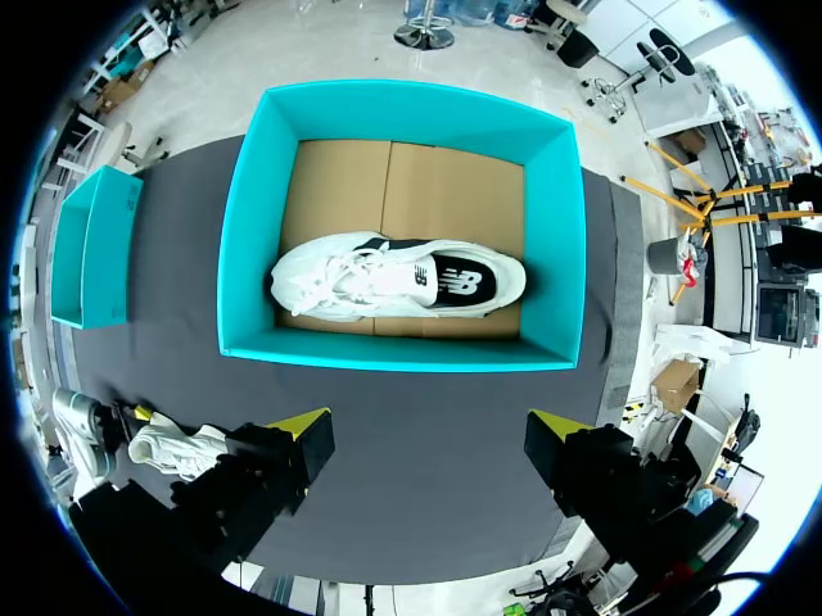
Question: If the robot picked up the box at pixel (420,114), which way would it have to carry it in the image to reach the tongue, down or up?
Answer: Down

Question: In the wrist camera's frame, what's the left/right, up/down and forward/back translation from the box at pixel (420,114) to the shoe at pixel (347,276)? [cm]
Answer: Left: 7.3 cm, down: 20.6 cm and forward: 0.2 cm

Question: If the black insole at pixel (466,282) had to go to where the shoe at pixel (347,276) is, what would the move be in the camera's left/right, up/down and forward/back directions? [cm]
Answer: Left: 12.8 cm, up: 0.1 cm and back: 5.3 cm

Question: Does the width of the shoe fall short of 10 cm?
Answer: Yes

